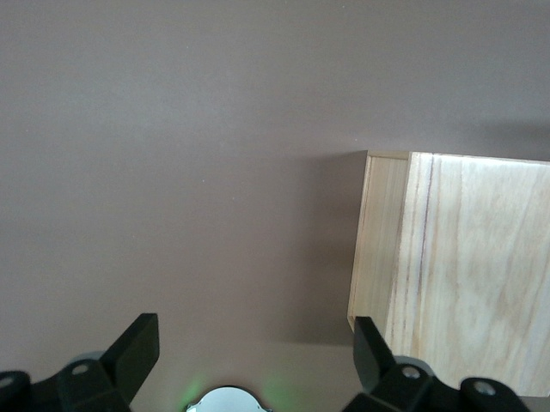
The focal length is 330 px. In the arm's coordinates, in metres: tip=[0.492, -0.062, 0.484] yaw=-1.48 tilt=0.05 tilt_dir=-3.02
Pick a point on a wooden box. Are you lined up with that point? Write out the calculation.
Wooden box: pixel (451, 279)
Going straight down, the gripper lands at: (272, 207)
Offset right in the image ≈ 0.248 m
Offset up in the image ≈ -0.079 m
Image right, in the arm's axes = (cos(yaw), sin(yaw)) = (cos(-1.48), sin(-1.48)) = (0.091, -0.996)
Image up, in the arm's axes = (-sin(yaw), cos(yaw)) = (0.996, 0.091)
Move = offset right × image right + offset up × image up = 0.248 × (0.091, -0.996) + (-0.079) × (0.996, 0.091) = (-0.056, -0.254) m
New position = tip + move = (0.492, -0.062) + (-0.056, -0.254) = (0.436, -0.316) m
Distance to move = √((-0.056)² + (-0.254)²) = 0.260 m
Lined up (within 0.02 m)? 0.260 ≥ 0.02, so no
